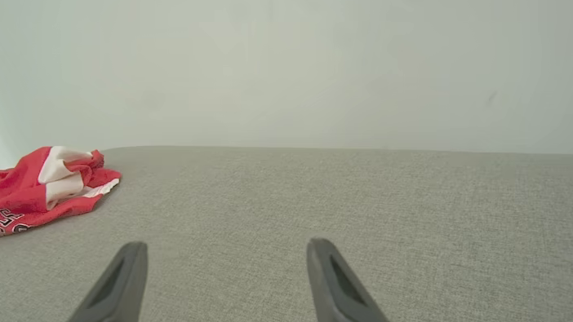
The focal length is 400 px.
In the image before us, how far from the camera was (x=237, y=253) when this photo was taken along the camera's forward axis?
274 millimetres

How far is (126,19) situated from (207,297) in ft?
1.940

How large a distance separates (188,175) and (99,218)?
0.340 feet

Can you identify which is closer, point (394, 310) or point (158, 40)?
point (394, 310)

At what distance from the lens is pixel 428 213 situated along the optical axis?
28.5 cm

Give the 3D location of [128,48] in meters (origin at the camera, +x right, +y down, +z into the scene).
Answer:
(-0.273, -0.194, 0.713)

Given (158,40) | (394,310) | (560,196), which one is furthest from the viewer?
(158,40)

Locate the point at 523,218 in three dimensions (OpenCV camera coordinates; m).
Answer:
(0.149, 0.037, 0.265)

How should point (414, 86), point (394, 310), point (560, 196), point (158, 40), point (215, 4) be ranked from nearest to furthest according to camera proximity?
point (394, 310)
point (560, 196)
point (414, 86)
point (215, 4)
point (158, 40)

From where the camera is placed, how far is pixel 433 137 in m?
0.552

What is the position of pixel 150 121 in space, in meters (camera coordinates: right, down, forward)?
(-0.255, -0.074, 0.757)

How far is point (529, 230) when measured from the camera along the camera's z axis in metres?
0.252

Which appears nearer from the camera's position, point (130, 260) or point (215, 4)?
point (130, 260)

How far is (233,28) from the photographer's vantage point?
2.016 ft

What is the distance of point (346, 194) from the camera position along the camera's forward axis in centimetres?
32.7

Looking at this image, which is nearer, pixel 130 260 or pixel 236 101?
pixel 130 260

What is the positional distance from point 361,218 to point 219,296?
117 millimetres

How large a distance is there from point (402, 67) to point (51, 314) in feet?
1.550

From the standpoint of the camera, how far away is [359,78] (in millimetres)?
565

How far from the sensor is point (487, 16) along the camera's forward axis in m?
0.483

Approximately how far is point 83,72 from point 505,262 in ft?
2.587

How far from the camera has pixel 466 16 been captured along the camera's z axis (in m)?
0.491

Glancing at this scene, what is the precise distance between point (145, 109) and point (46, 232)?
42.1cm
